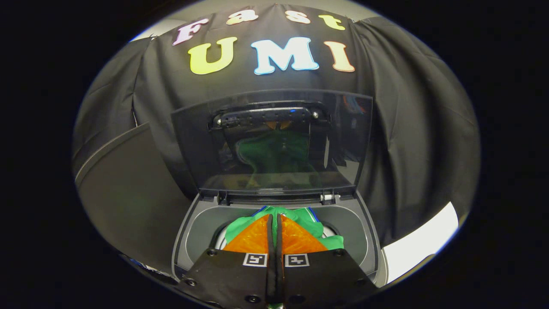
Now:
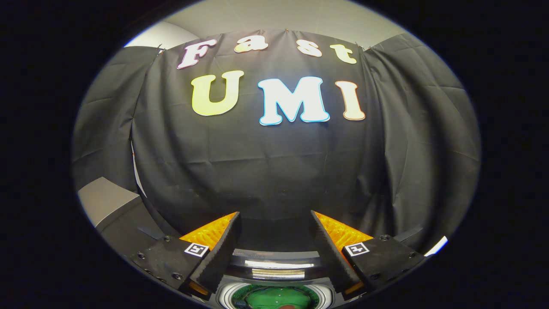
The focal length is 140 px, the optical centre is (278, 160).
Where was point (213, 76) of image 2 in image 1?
[209, 44]
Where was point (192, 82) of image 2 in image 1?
[189, 51]
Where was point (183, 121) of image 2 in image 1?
[182, 82]
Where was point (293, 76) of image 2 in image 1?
[283, 37]
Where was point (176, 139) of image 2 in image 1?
[177, 99]
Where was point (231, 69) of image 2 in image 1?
[225, 37]
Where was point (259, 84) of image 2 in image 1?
[252, 45]
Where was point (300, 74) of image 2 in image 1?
[290, 35]
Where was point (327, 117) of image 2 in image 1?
[316, 66]
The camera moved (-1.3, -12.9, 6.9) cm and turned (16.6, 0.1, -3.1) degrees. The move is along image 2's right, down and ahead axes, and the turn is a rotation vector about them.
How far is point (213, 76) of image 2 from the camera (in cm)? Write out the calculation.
In image 1: (209, 44)
Lens distortion: too large to triangulate
Estimated depth: about 62.8 cm
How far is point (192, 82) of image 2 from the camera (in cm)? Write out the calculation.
In image 1: (189, 51)
Lens distortion: too large to triangulate
Estimated depth: about 60.6 cm
